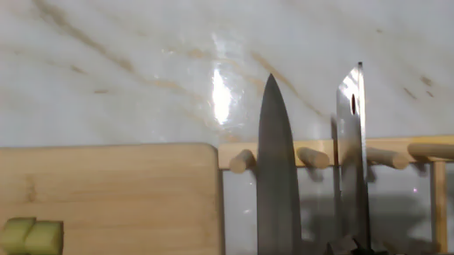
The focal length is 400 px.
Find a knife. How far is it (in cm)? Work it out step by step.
Pixel: (279, 230)
Opposite edges: (255, 172), (296, 171)
Span in pixels = √((296 − 255)² + (172 − 171)²) = 41 px
Actual span ≈ 2.8 cm
Distance from the camera = focal length × actual span ÷ span in pixels = 400 × 2.8 ÷ 41 = 27.3 cm
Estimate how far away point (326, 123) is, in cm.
29.4
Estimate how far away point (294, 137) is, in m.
0.293
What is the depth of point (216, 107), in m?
0.289
